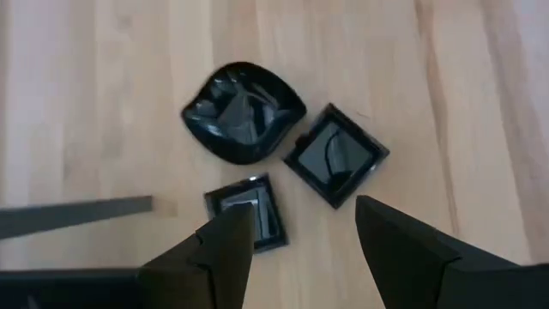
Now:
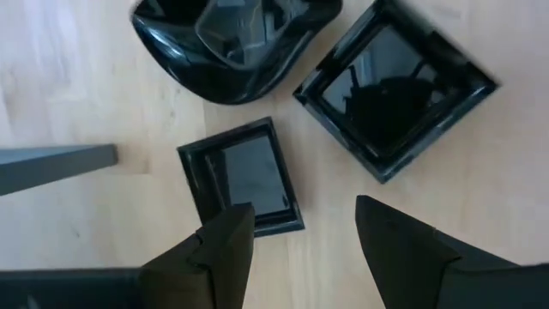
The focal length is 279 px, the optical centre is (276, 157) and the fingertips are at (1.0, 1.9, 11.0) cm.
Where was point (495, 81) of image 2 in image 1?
[388, 151]
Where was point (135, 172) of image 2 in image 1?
[165, 216]
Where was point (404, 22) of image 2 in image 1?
[341, 119]
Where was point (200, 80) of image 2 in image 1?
[223, 149]
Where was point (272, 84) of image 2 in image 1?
[267, 153]
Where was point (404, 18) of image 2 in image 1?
[339, 118]
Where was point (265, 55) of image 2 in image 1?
[264, 137]
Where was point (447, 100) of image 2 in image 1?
[368, 161]
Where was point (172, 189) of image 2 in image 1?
[193, 227]
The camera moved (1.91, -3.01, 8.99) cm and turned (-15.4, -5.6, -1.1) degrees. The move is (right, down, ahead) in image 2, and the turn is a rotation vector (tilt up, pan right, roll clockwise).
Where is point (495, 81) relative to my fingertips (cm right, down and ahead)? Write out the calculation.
Match in image 1: (388, 151)
Lens distortion: small
Corrected for the turn = (388, 151) rotated by (15.4, 5.6, 1.1) degrees = (428, 74)
Disparity in x = 428 − 495 = -67 px
Pixels from centre = 428 − 276 = 152 px
Depth = (focal length × move right − pixels from centre × move ahead) ÷ disparity = (279 × 1.91 − 152 × 8.99) ÷ (-67) = (532.89 − 1366.48) ÷ (-67) = -833.59 ÷ (-67) = 12.4 cm
Right of the camera = (x − centre x) × depth ÷ focal length = (495 − 276) × 12.4 ÷ 279 = 9.7 cm
Down from the camera = (y − centre y) × depth ÷ focal length = (81 − 157) × 12.4 ÷ 279 = -3.4 cm
From the fingertips = (right, down, depth) − fingertips = (9.7, -3.4, 12.4) − (1.0, 1.9, 11.0) = (8.7, -5.3, 1.4) cm
Is that point where the fingertips would close? no
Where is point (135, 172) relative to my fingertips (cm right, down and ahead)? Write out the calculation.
Match in image 1: (165, 216)
Lens distortion: small
Corrected for the turn = (165, 216) rotated by (15.4, 5.6, 1.1) degrees = (197, 138)
Disparity in x = 197 − 135 = 62 px
Pixels from centre = 197 − 276 = -79 px
Depth = (focal length × move right − pixels from centre × move ahead) ÷ disparity = (279 × 1.91 − (-79) × 8.99) ÷ 62 = (532.89 − (-710.21)) ÷ 62 = 1243.1 ÷ 62 = 20.0 cm
Right of the camera = (x − centre x) × depth ÷ focal length = (135 − 276) × 20.0 ÷ 279 = -10.1 cm
Down from the camera = (y − centre y) × depth ÷ focal length = (172 − 157) × 20.0 ÷ 279 = 1.1 cm
From the fingertips = (right, down, depth) − fingertips = (-10.1, 1.1, 20.0) − (1.0, 1.9, 11.0) = (-11.1, -0.8, 9.0) cm
Is that point where the fingertips would close? no
